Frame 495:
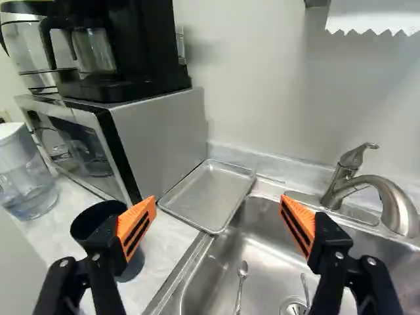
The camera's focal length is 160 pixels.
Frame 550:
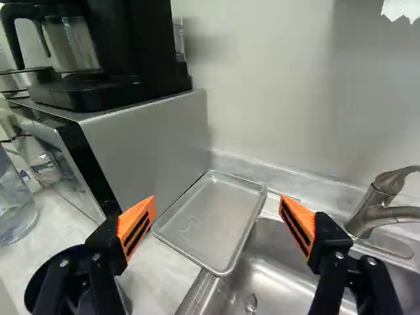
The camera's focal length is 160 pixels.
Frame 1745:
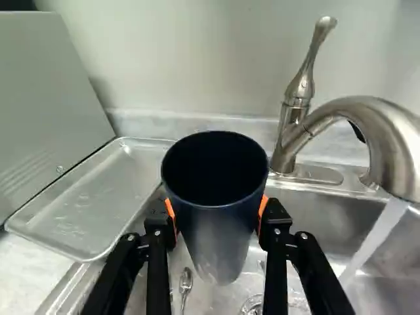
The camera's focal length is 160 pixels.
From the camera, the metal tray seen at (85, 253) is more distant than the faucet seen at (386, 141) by 10.8 cm.
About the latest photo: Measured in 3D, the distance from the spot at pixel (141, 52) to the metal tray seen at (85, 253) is 43.1 cm.
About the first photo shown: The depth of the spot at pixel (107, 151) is 32.8 cm.
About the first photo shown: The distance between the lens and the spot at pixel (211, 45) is 53.2 cm.
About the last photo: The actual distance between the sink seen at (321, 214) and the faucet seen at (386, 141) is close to 28.5 cm.
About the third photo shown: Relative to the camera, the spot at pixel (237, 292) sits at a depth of 36.8 cm.
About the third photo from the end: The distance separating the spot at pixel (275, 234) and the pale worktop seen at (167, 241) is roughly 38.5 cm.
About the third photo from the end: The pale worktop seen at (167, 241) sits 41.3 cm from the camera.
